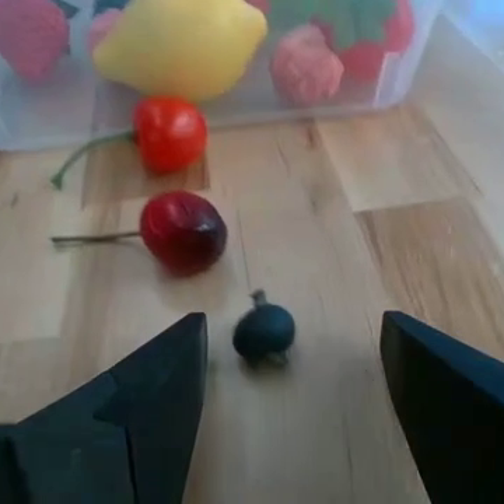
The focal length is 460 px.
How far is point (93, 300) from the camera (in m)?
0.128
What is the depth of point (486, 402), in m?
0.066
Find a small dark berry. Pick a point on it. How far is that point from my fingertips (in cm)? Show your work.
Where the fingertips would meet: at (300, 332), depth: about 10.9 cm
Small dark berry: at (263, 333), depth: about 11.2 cm
Forward = object depth - fingertip depth = 11.2 - 10.9 = 0.3 cm
Right of the fingertips: about -0.9 cm
Down from the fingertips: about 0.1 cm
Total distance = sqrt(forward^2 + right^2 + down^2) = sqrt(0.3^2 + (-0.9)^2 + 0.1^2) = 1.0 cm
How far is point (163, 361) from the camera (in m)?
0.079
